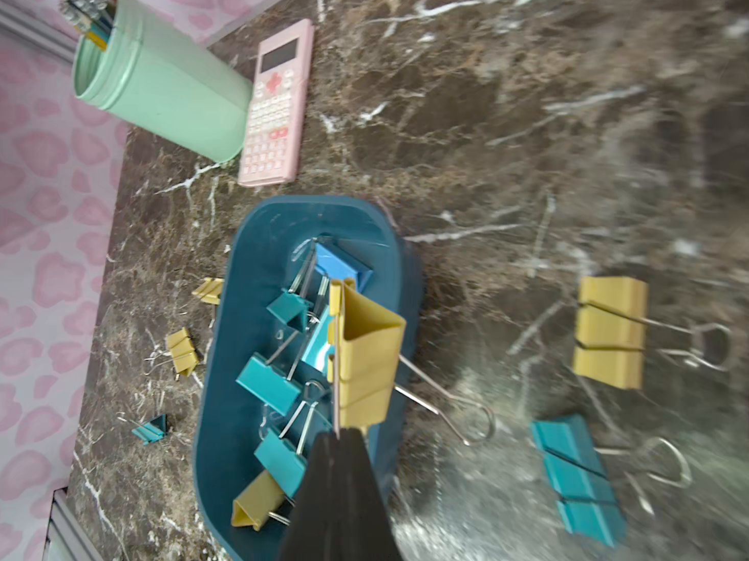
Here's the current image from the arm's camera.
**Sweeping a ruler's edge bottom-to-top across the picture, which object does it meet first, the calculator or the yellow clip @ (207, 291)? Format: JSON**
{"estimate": "the yellow clip"}

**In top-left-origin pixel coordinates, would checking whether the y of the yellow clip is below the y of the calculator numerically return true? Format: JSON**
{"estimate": "no"}

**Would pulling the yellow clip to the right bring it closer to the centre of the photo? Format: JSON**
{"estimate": "yes"}

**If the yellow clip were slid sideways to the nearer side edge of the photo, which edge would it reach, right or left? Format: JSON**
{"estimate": "left"}

